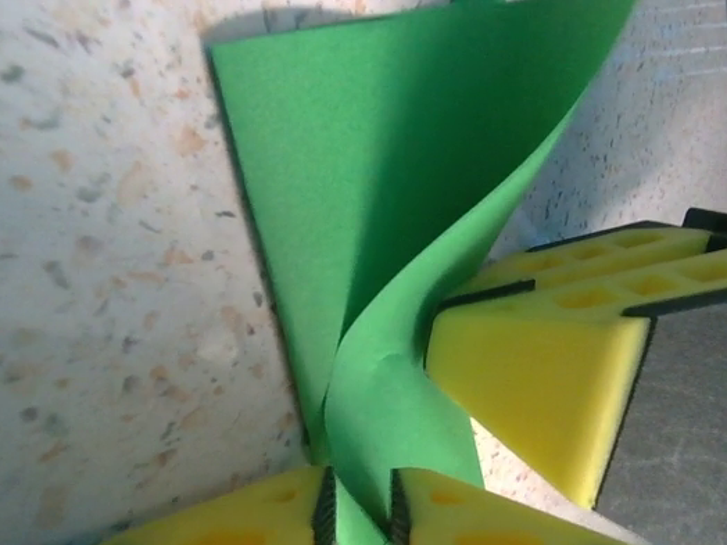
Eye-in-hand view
| camera range to pixel (x=325, y=289) | 8.8 centimetres |
| distant one of pixel (x=437, y=67), pixel (x=132, y=103) | pixel (x=437, y=67) |
| pixel (x=132, y=103) to pixel (x=233, y=149) dist | 1.5 centimetres |
| camera-to-pixel (x=217, y=444) distance | 8.0 centimetres |
| pixel (x=233, y=149) z distance from camera | 7.5 centimetres |
| pixel (x=156, y=240) distance from lens | 6.8 centimetres |
| pixel (x=317, y=132) depth (from camera) | 8.1 centimetres |
